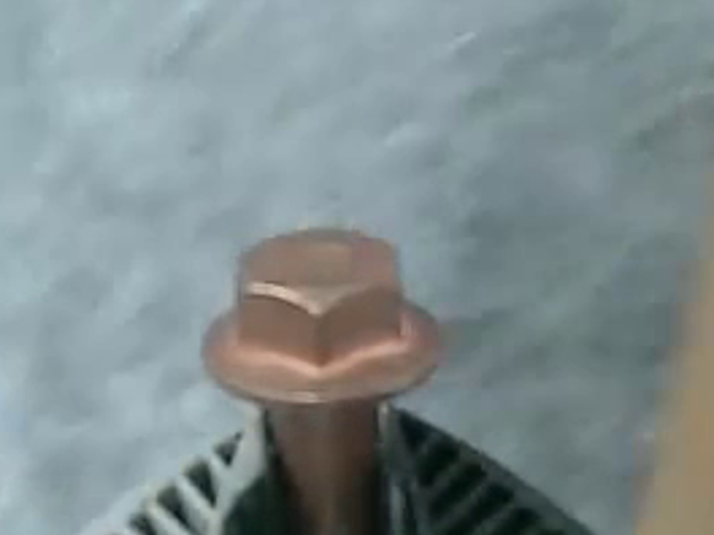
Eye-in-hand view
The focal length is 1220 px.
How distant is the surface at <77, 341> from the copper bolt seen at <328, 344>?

103 millimeters.

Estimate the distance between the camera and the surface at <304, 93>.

215 millimeters.

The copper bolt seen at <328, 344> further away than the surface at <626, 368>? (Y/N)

N.

